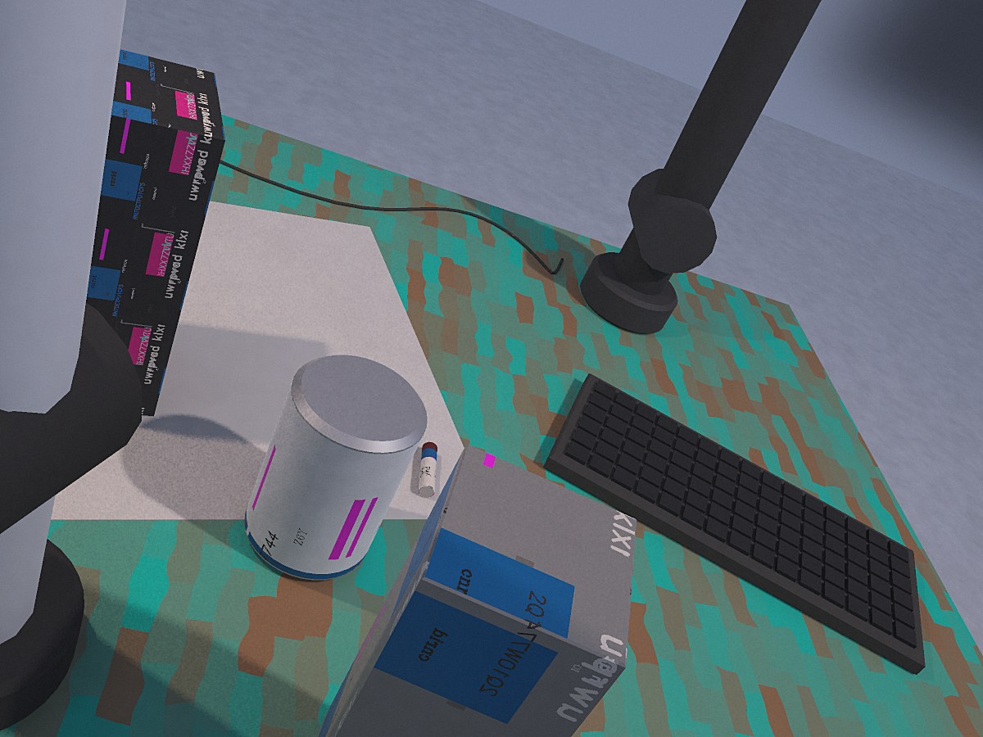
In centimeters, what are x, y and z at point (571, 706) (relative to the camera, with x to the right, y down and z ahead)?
(2.7, 11.5, 32.5)

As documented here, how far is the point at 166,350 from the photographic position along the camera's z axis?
0.555 m

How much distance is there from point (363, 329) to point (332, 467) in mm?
271

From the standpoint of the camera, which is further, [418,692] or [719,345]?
[719,345]

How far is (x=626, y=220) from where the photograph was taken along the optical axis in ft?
11.407

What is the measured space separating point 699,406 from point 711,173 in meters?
0.204

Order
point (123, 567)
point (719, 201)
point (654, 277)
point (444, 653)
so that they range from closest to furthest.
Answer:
point (444, 653)
point (123, 567)
point (654, 277)
point (719, 201)

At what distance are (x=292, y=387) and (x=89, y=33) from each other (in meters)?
0.252

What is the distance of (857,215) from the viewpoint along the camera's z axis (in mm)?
4634

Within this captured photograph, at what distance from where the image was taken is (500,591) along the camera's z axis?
12.37 inches

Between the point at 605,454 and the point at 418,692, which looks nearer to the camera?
the point at 418,692

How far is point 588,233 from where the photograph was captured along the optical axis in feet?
10.702

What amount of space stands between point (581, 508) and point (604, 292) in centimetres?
54.8

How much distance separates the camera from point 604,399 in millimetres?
767

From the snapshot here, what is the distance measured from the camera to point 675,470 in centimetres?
72.9

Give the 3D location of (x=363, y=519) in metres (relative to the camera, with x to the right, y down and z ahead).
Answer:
(-0.068, 0.081, 0.512)

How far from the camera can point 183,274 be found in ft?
1.721
